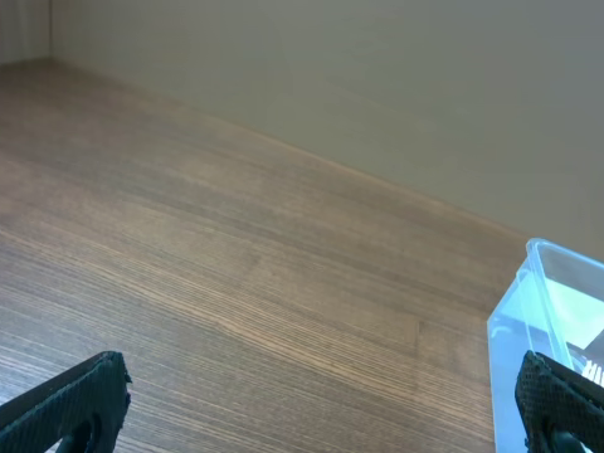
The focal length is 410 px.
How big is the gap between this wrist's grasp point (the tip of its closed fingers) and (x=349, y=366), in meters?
0.237

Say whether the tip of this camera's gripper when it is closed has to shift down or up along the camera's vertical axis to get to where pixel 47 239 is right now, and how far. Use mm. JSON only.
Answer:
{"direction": "up", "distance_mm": 23}

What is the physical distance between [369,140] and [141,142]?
1.011 feet

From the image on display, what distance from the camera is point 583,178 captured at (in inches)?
21.25

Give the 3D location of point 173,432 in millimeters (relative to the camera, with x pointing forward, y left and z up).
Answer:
(244, 76, -122)

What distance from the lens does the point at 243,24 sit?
56.0 cm

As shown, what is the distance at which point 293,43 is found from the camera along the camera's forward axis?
1.820 feet

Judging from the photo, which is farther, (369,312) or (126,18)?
(126,18)

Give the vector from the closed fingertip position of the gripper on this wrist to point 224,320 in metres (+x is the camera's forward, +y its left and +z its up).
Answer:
(0.228, 0.064, -0.040)

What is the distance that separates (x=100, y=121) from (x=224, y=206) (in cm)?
22.3

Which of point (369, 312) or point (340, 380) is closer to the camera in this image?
point (340, 380)

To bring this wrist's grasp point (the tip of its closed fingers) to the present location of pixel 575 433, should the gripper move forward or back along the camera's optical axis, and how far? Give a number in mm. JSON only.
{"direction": "back", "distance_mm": 24}

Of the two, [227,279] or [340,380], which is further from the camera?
[227,279]

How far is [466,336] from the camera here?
0.380 metres

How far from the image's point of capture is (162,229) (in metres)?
0.393

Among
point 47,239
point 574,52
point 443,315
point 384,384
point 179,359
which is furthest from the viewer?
point 574,52

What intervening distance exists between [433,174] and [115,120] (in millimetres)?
447

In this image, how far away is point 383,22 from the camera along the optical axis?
512mm

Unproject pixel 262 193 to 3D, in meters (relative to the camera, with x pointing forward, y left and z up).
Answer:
(0.496, 0.047, 0.040)

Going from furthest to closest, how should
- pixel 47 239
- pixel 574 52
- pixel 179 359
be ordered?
1. pixel 574 52
2. pixel 47 239
3. pixel 179 359

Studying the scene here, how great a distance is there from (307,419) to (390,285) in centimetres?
18.2

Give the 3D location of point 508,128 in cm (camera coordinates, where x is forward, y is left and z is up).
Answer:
(53.5, -28.0, 13.1)

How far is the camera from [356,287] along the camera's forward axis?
398mm

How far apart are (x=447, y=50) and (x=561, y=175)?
0.776 ft

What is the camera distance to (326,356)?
1.048 ft

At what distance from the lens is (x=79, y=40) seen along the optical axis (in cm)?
63.7

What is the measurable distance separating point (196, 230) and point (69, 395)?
33.4 cm
